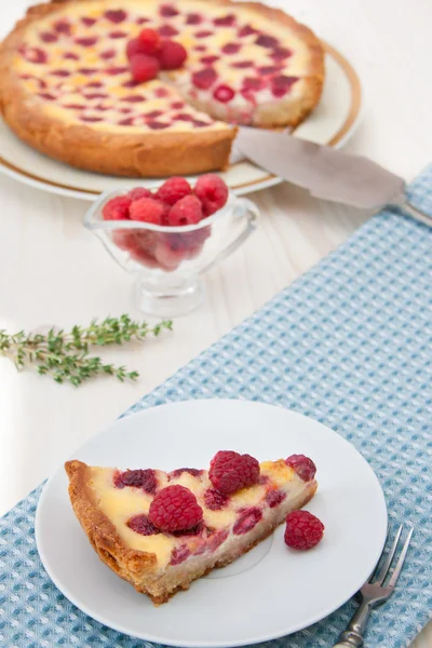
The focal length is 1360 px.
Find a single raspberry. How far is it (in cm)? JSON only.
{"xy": [175, 509], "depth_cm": 59.0}
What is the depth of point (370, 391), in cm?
72.8
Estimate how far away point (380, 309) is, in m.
0.800
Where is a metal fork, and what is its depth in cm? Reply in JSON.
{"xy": [376, 590], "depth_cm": 60.1}
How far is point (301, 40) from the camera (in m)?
1.082
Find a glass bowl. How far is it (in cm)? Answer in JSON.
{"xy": [171, 251], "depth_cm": 79.3}
